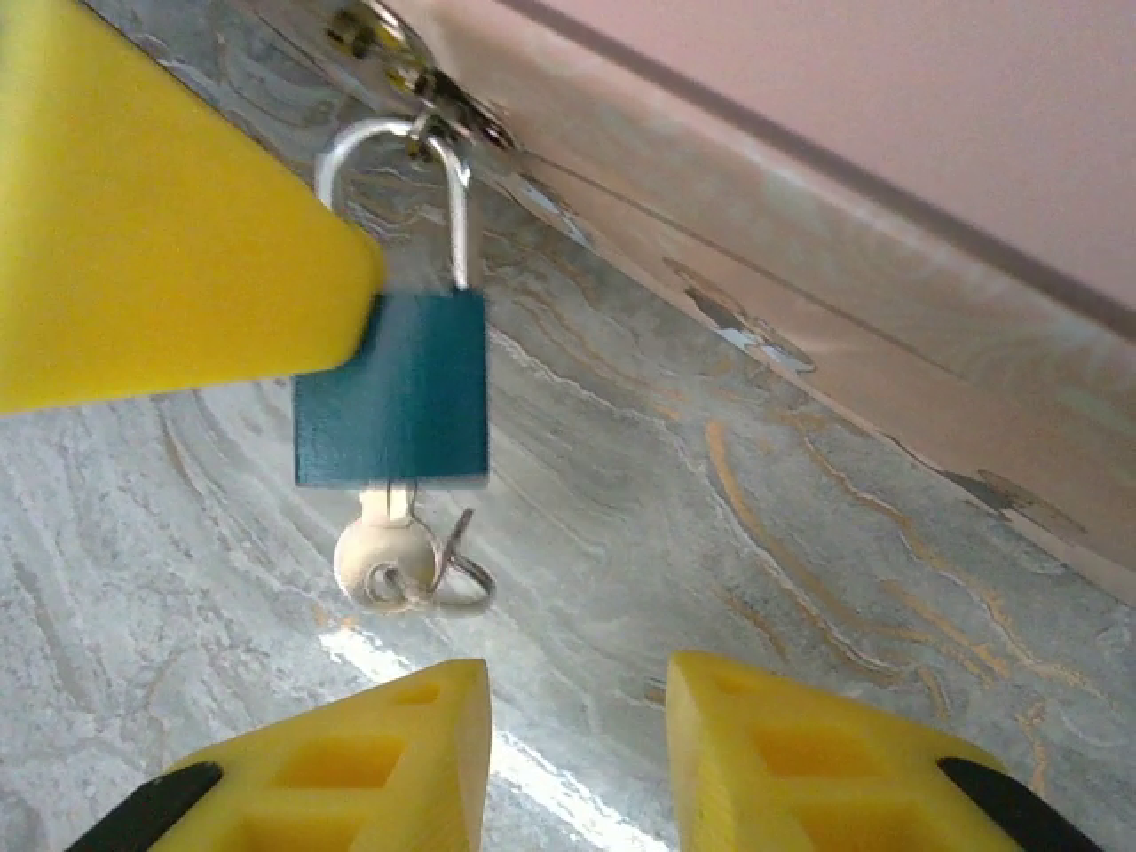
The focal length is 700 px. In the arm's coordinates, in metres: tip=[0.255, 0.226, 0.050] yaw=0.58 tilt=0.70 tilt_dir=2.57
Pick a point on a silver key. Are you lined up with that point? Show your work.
Silver key: at (382, 560)
Going straight down, the gripper lands at: (641, 654)
Offset right in the picture ≈ -0.026 m
Offset up in the picture ≈ 0.017 m
Picture right, in the arm's axes = (cos(yaw), sin(yaw)) = (cos(0.58), sin(0.58)) = (0.836, 0.548)
Picture up, in the arm's axes = (-sin(yaw), cos(yaw)) = (-0.548, 0.836)
Move = offset right × picture right + offset up × picture up = -0.026 × (0.836, 0.548) + 0.017 × (-0.548, 0.836) = (-0.031, 0.000) m
Target = tip + move = (0.255, 0.226) + (-0.031, 0.000) = (0.224, 0.226) m
Length of the move = √((-0.031)² + 0.000²) = 0.031 m
Lined up (within 0.02 m)? 0.031 ≥ 0.02, so no
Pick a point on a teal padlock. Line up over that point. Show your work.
Teal padlock: at (394, 414)
Going straight down, the gripper lands at: (641, 654)
Offset right in the picture ≈ -0.015 m
Offset up in the picture ≈ 0.035 m
Picture right, in the arm's axes = (cos(yaw), sin(yaw)) = (cos(0.58), sin(0.58)) = (0.836, 0.548)
Picture up, in the arm's axes = (-sin(yaw), cos(yaw)) = (-0.548, 0.836)
Move = offset right × picture right + offset up × picture up = -0.015 × (0.836, 0.548) + 0.035 × (-0.548, 0.836) = (-0.032, 0.021) m
Target = tip + move = (0.255, 0.226) + (-0.032, 0.021) = (0.223, 0.247) m
Length of the move = √((-0.032)² + 0.021²) = 0.038 m
Lined up before the move (within 0.02 m)? 0.038 ≥ 0.02, so no
